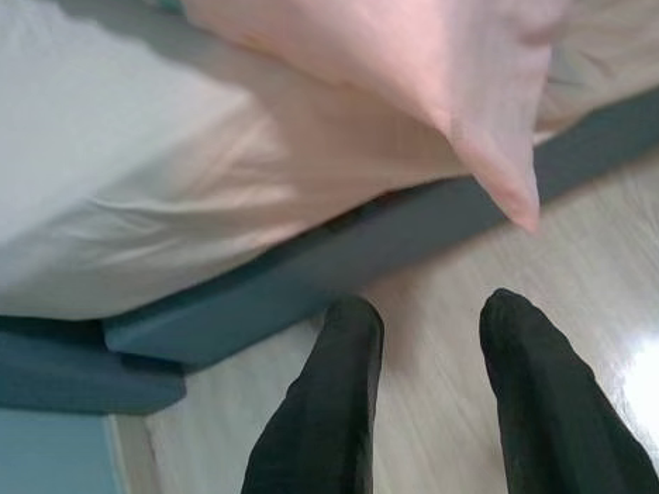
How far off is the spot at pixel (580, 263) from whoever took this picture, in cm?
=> 66.9 centimeters.
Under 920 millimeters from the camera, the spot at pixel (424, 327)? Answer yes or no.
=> Yes.
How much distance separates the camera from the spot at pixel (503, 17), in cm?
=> 30.6 centimeters.
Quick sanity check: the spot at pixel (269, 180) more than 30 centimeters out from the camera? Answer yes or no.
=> Yes.
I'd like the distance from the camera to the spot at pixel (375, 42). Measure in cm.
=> 28.6 centimeters.
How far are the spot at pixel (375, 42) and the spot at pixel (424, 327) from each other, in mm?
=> 492 millimeters.
